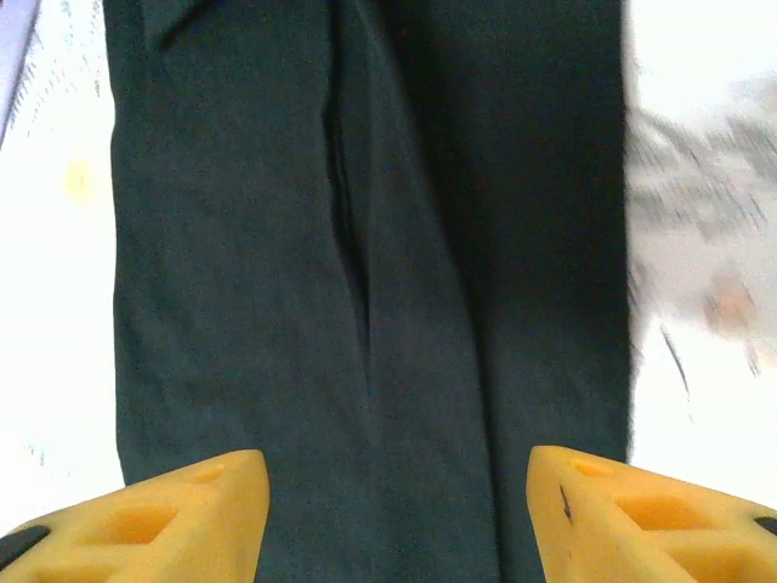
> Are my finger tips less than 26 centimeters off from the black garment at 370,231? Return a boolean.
True
